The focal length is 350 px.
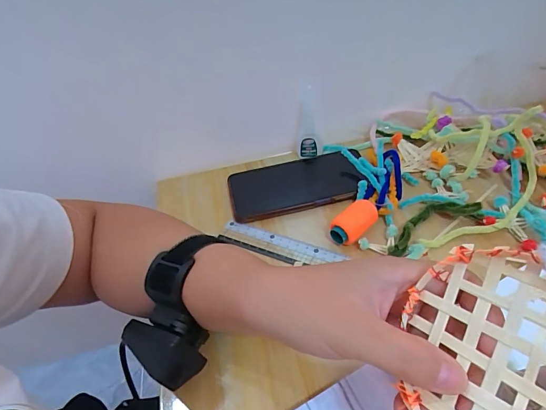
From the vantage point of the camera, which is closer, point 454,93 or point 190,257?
point 190,257

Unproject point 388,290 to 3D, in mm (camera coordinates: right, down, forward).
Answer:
(62, 46, 181)

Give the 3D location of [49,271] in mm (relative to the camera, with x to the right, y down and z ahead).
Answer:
(-162, 50, 265)

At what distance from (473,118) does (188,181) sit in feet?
1.183

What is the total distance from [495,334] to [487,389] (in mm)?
25

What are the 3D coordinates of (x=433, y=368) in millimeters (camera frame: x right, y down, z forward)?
(74, 76, 152)

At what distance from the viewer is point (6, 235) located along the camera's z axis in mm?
244

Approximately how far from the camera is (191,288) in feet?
0.786

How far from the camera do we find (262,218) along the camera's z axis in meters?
0.392

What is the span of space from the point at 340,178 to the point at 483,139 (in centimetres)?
16.3

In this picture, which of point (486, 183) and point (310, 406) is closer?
point (310, 406)

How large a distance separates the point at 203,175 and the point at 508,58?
1.259 ft

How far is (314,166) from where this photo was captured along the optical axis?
1.465ft

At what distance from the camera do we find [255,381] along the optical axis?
27.0 centimetres

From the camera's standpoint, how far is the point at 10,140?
496 mm

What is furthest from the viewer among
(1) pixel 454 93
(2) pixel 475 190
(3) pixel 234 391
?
(1) pixel 454 93

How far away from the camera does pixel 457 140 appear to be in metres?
0.428

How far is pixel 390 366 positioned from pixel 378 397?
0.366 ft

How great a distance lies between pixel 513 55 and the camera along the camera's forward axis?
396 millimetres

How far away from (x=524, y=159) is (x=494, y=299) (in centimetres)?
29.8

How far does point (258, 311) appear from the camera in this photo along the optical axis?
20.3 cm

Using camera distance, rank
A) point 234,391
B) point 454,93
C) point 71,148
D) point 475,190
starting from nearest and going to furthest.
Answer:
point 234,391
point 475,190
point 454,93
point 71,148

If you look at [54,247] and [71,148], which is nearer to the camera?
[54,247]
